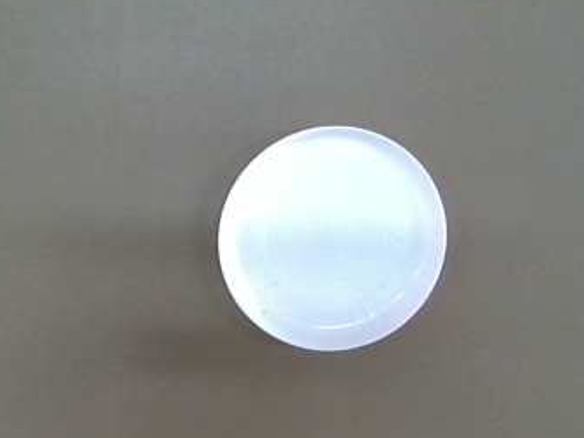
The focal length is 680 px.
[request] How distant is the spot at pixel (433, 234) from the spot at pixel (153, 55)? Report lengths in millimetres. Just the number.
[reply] 267
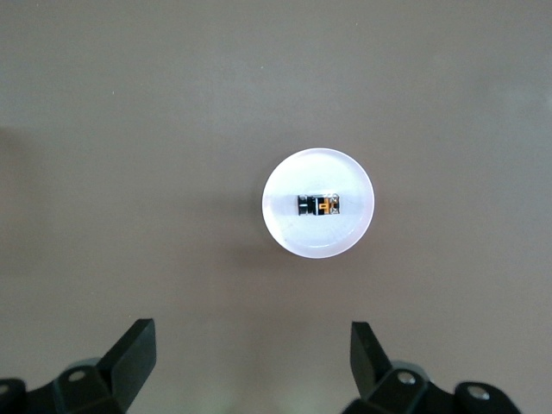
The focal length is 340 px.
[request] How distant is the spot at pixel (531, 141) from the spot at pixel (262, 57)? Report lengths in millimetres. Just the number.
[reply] 467
